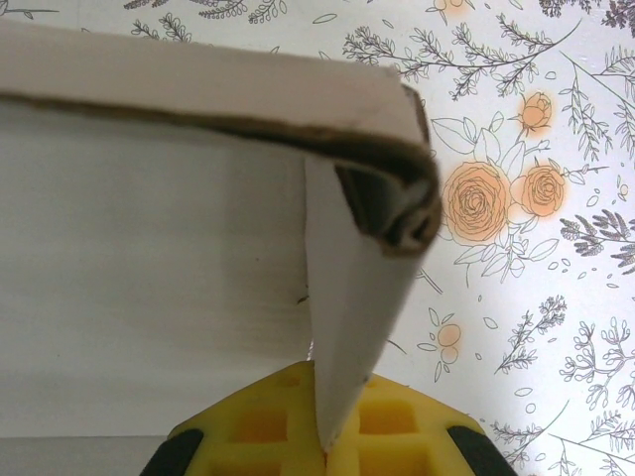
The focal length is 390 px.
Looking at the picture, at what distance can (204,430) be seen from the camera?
0.064 meters

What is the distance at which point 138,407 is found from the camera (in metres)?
0.141

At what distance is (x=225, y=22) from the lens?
0.147 m

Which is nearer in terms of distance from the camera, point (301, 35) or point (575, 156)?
point (301, 35)

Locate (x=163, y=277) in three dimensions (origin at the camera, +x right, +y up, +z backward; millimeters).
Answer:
(-51, -13, -126)

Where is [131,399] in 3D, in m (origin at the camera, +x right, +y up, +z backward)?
(-0.069, -0.059, -0.139)

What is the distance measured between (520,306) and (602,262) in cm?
6.0

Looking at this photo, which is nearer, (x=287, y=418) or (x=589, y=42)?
(x=287, y=418)

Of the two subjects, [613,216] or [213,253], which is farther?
[613,216]

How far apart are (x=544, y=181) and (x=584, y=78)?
0.193ft

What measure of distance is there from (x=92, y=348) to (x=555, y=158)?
224 millimetres

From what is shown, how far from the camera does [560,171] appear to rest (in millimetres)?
199

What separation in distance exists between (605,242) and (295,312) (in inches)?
7.27

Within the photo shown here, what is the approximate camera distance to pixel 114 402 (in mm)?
139

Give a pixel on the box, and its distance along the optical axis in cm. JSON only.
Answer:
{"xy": [178, 248], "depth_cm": 12.5}

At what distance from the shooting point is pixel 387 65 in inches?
6.58

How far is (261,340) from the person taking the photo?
0.456ft

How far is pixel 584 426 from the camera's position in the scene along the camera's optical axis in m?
0.218
